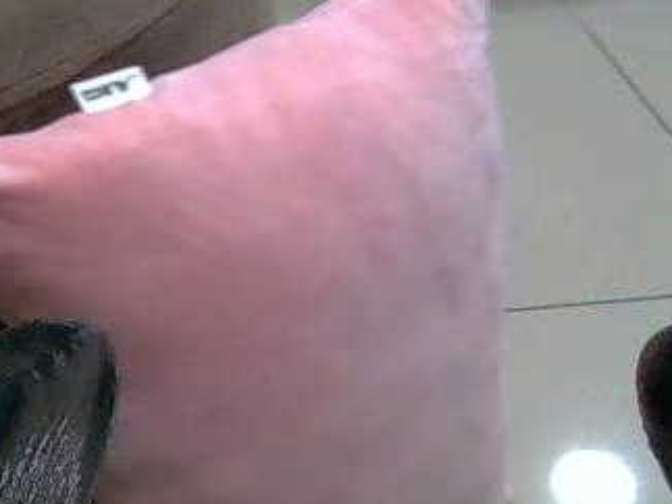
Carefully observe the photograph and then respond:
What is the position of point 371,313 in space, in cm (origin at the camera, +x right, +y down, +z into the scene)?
(1.6, 2.8, 38.4)

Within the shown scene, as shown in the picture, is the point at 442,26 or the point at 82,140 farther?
the point at 442,26

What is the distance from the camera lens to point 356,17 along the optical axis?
0.368 metres

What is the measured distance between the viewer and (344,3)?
0.375 m

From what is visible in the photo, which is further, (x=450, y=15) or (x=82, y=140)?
(x=450, y=15)

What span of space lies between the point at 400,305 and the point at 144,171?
13.9 centimetres

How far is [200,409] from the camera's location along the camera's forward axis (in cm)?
35.5

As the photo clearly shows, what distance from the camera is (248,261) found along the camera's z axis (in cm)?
34.1

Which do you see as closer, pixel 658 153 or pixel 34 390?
pixel 34 390

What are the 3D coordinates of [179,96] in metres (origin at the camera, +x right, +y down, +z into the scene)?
(-0.059, -0.058, 0.324)

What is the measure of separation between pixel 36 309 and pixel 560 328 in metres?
0.504

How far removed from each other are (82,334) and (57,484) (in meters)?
0.018

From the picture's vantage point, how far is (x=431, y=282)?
40.7cm

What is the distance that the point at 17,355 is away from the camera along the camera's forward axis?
8.3 cm

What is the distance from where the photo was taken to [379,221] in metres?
0.373

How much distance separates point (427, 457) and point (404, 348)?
81 millimetres

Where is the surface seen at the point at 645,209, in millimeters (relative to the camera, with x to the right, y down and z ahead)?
(304, -41, 845)

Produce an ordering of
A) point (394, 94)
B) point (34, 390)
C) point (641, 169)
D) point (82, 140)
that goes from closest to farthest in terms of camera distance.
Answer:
point (34, 390)
point (82, 140)
point (394, 94)
point (641, 169)

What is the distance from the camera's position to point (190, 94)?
32.5 centimetres

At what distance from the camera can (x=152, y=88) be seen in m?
0.330

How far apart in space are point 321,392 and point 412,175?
0.105m

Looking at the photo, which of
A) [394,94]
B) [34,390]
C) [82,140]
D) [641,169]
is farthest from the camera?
[641,169]

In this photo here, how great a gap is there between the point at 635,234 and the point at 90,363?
0.788 meters
